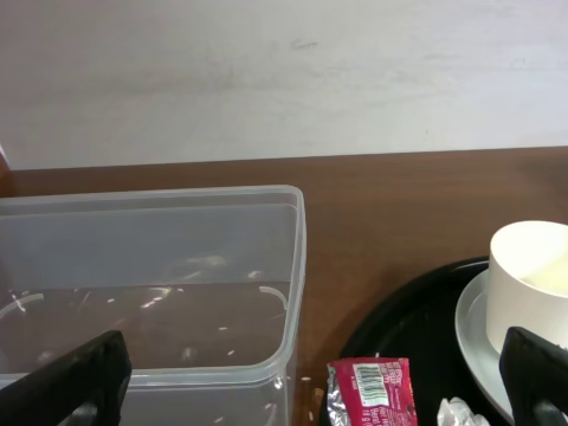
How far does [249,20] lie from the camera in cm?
53.7

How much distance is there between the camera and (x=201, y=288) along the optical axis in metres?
0.38

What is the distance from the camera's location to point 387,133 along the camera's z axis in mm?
596

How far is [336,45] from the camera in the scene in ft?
1.77

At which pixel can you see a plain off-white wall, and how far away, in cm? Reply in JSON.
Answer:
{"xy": [294, 82], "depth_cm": 57.2}

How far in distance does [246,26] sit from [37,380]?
1.807 ft

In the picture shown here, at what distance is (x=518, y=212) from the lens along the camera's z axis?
1.425ft

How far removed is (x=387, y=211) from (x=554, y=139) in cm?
33.6

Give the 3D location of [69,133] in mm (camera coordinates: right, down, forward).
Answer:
(-349, -130, 657)

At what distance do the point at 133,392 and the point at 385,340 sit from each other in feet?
0.61

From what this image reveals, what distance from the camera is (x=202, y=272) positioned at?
0.38 metres

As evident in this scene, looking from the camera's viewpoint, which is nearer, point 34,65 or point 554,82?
point 554,82

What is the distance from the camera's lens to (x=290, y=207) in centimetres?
32.7

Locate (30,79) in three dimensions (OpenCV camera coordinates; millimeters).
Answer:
(-385, -203, 617)

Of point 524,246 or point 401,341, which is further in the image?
point 401,341

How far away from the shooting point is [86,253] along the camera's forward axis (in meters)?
0.38

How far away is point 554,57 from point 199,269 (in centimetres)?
55.6

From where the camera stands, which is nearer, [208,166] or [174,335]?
[174,335]
